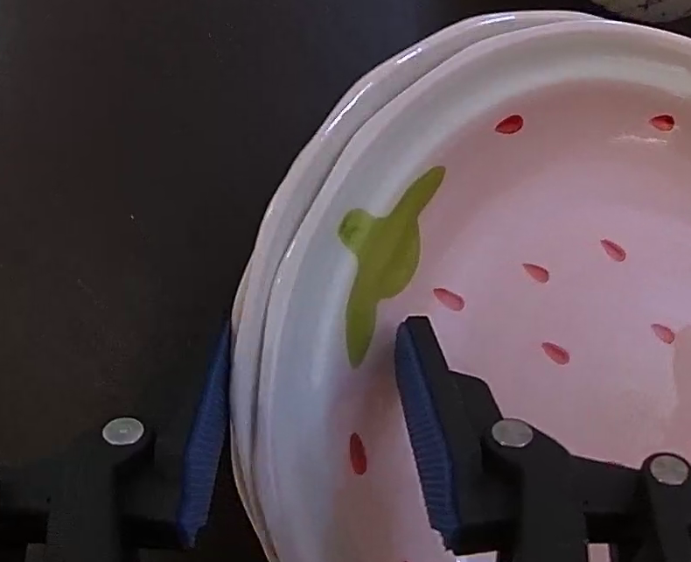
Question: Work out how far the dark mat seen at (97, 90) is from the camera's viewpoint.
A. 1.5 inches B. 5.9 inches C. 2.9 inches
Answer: B.

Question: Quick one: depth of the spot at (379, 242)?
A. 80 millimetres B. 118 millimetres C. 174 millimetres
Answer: B.

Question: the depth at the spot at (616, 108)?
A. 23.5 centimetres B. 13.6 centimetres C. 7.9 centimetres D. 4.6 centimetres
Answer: B.

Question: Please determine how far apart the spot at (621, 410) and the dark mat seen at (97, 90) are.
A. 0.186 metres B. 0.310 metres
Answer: A.

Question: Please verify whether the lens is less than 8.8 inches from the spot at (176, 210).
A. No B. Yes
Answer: B.

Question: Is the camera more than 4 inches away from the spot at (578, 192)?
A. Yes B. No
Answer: A.

